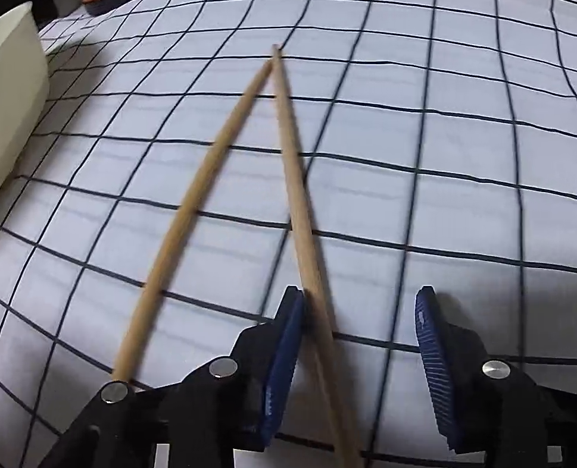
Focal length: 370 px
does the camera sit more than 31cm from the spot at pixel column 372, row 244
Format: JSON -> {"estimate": false}
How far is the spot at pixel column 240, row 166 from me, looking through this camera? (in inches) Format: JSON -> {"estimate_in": 6.7}
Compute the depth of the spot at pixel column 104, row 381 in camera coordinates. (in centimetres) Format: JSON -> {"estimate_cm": 12.8}
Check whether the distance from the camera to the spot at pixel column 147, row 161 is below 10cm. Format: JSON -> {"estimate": false}
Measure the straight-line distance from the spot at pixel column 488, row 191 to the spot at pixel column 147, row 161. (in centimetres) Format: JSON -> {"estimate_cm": 17.0}
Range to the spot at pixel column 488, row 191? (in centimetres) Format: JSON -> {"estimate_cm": 13.9}
